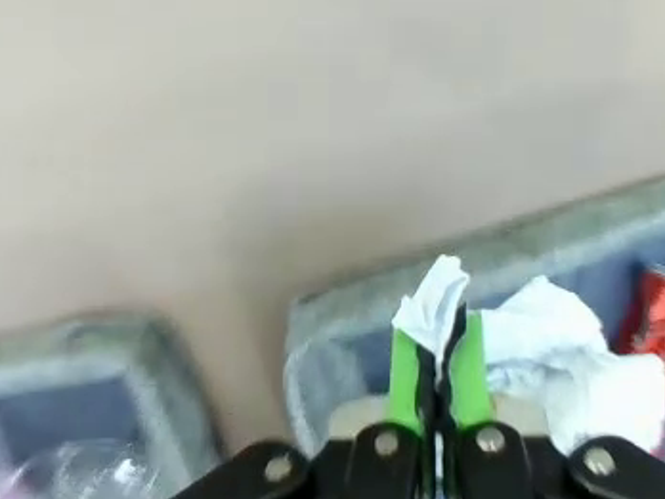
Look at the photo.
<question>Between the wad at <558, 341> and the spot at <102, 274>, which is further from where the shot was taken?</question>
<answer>The spot at <102, 274> is further away.</answer>
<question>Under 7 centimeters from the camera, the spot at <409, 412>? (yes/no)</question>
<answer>No</answer>
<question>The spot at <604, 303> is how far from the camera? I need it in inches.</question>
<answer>Its depth is about 16.2 inches.</answer>
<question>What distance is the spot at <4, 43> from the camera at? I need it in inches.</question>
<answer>Maybe 15.2 inches.</answer>
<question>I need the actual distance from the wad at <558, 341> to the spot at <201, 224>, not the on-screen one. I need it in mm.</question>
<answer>Best guess: 287 millimeters.</answer>
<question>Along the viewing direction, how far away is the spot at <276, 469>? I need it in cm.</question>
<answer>10.8 centimeters from the camera.</answer>
